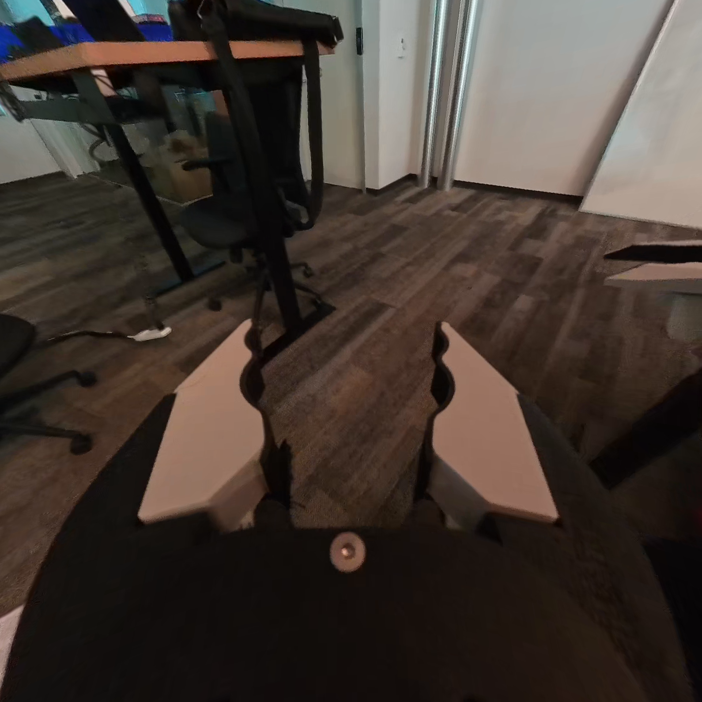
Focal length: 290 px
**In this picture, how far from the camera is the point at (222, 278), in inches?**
79.4 in

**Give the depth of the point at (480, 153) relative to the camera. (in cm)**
282.0 cm

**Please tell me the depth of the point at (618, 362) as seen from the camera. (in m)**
1.299 m

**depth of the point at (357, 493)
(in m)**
0.963 m

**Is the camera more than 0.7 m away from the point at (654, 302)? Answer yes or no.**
yes

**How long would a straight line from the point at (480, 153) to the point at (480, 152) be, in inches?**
0.4 in

